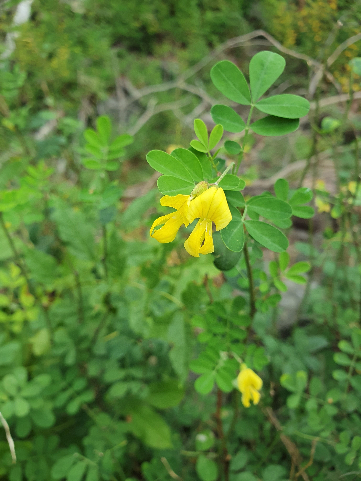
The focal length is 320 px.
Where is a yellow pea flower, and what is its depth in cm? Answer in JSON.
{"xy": [206, 215], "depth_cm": 8.2}
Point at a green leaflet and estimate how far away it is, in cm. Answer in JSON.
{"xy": [284, 106], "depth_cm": 9.7}
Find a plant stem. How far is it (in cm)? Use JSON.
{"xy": [250, 281], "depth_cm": 10.9}
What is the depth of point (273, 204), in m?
0.10
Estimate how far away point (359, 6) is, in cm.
14.9
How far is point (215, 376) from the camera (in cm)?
12.7
